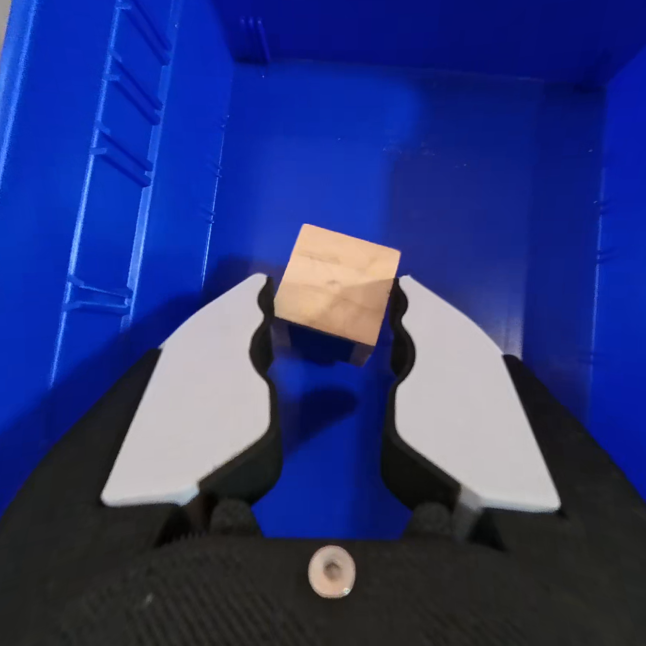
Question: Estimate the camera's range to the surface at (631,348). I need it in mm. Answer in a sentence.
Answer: The range from the camera to the surface at (631,348) is 154 mm.

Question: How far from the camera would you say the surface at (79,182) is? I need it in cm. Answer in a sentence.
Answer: Measured from the camera, the surface at (79,182) is 11.3 cm away.

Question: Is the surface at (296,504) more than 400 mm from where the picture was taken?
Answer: No

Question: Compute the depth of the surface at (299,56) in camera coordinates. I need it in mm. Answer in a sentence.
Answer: The surface at (299,56) lies at roughly 186 mm from the camera.

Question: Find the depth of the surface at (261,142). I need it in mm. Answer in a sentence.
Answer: From where the picture was taken, the surface at (261,142) is about 189 mm away.

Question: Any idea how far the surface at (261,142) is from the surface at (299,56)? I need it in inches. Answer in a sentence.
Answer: The segment joining the surface at (261,142) and the surface at (299,56) has a length of 1.8 in.

